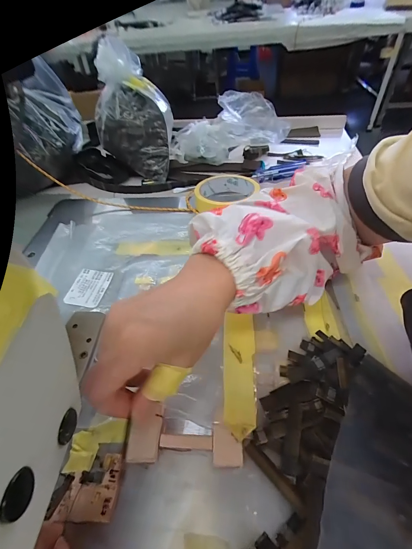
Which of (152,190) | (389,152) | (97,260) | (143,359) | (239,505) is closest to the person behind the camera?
(143,359)

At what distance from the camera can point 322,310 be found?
0.28 m

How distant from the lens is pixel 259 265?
0.649 ft

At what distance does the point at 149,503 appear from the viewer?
183 mm

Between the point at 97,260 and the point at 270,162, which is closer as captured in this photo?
the point at 97,260

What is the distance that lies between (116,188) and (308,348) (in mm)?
383

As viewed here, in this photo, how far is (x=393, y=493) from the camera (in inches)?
6.39

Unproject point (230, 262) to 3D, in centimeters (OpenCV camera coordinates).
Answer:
(1.8, -0.9, 19.5)

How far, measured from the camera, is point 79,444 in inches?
8.25

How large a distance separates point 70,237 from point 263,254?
11.19 inches

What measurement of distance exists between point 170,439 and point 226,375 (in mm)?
62

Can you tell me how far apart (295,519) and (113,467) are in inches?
4.85

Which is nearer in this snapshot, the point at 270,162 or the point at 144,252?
the point at 144,252

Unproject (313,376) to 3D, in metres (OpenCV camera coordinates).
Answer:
(0.086, 0.081, 0.220)

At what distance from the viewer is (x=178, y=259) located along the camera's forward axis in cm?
33.3

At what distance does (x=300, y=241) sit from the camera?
208mm

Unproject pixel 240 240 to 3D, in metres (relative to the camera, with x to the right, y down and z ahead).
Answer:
(0.025, -0.025, 0.203)

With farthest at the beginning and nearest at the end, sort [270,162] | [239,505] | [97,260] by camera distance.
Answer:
[270,162] → [97,260] → [239,505]

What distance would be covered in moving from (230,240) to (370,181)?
128 millimetres

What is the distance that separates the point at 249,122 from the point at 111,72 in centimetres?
24.7

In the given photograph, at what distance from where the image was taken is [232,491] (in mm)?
184

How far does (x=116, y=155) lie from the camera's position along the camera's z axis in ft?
1.55

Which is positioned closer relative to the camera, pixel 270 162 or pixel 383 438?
pixel 383 438
